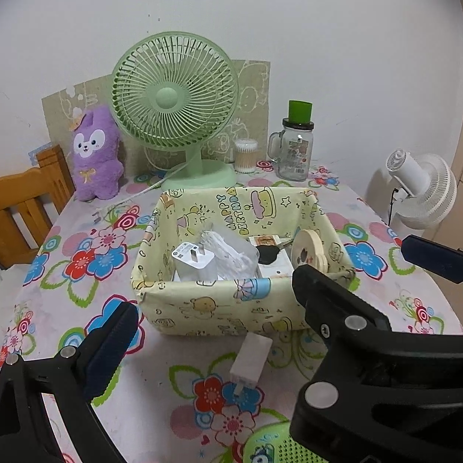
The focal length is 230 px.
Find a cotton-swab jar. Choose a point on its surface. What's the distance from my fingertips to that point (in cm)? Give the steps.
Where the fingertips would meet: pixel (226, 299), depth ≈ 13.1 cm
Cotton-swab jar: pixel (246, 147), depth ≈ 50.5 cm
Forward = object depth − fingertip depth = 50.5 − 13.1 = 37.4 cm
Right of the fingertips ≈ 4.5 cm
Down from the fingertips ≈ -25.2 cm
Total distance = √(forward² + right² + down²) = √(37.4² + 4.5² + (-25.2)²) = 45.3 cm
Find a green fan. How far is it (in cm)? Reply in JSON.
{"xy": [173, 86], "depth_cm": 27.3}
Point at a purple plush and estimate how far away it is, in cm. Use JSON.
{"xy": [97, 171], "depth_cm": 43.6}
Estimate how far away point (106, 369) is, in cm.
7.2
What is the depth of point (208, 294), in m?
0.17
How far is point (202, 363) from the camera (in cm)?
21.5
